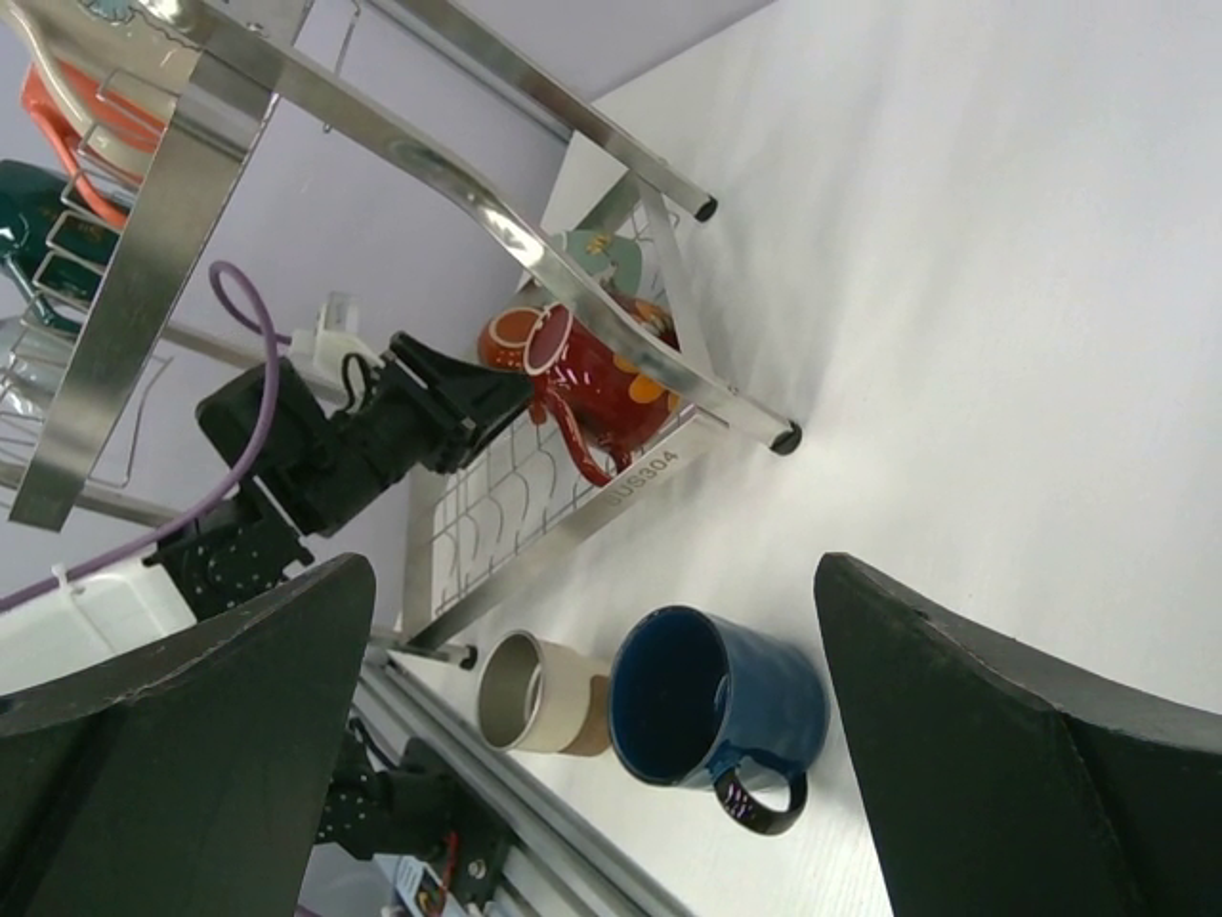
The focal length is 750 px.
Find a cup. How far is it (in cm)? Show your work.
Pixel: (541, 702)
Opposite edges: (540, 751), (549, 642)
Size in pixels = √((549 - 540)² + (751 - 642)²) = 109 px
Real size ≈ 6.7 cm
Depth = focal length · real size / size in pixels = 750 · 6.7 / 109 = 46.1 cm
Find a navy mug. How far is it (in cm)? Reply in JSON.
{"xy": [694, 698], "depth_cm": 43.9}
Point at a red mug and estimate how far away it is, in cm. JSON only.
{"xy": [600, 400], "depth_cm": 49.4}
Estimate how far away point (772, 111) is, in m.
0.627
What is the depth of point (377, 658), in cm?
86.8
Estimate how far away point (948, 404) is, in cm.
40.7
